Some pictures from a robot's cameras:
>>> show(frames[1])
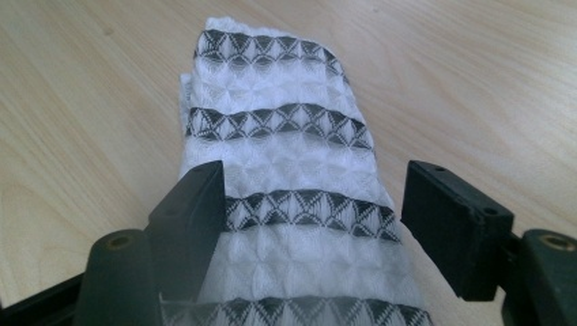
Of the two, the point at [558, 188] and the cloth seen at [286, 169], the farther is the point at [558, 188].
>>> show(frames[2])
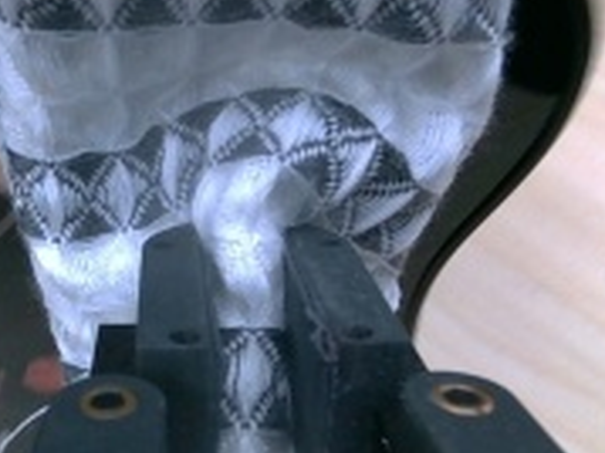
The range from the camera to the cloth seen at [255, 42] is 9.7 cm.
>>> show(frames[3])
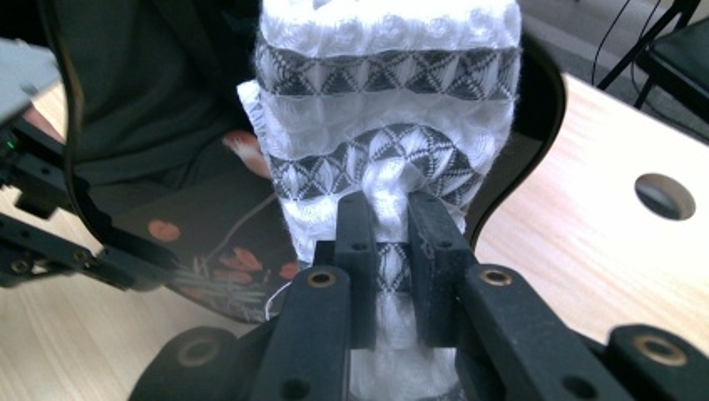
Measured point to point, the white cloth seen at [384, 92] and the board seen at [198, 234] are 13.3 cm apart.
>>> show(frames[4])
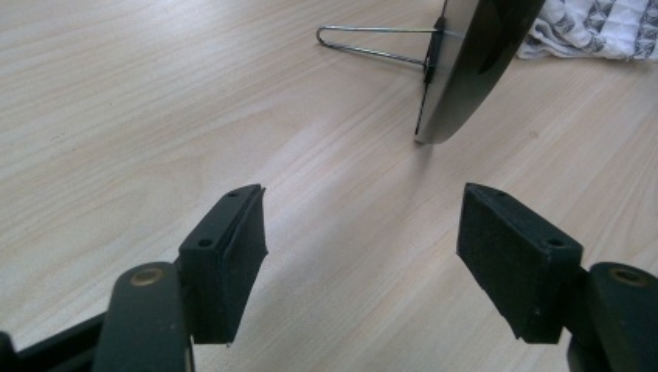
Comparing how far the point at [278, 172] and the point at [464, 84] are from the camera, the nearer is the point at [464, 84].
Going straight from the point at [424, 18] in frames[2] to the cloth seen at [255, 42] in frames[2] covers 2.2 cm.
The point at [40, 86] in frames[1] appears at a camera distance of 15.2 cm.
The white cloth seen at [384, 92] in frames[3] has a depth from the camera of 9.4 cm.
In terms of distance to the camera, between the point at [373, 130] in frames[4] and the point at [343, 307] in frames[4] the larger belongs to the point at [373, 130] in frames[4].
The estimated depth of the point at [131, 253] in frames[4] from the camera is 14.2 cm.
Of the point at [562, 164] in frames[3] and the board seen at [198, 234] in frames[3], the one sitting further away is the point at [562, 164] in frames[3].
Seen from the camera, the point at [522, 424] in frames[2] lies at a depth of 7.0 cm.
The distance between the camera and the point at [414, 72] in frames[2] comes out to 10.2 cm.
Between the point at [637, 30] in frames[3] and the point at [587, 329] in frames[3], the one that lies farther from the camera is the point at [637, 30] in frames[3].
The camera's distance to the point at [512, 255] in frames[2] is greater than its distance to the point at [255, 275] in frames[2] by 23.1 cm.
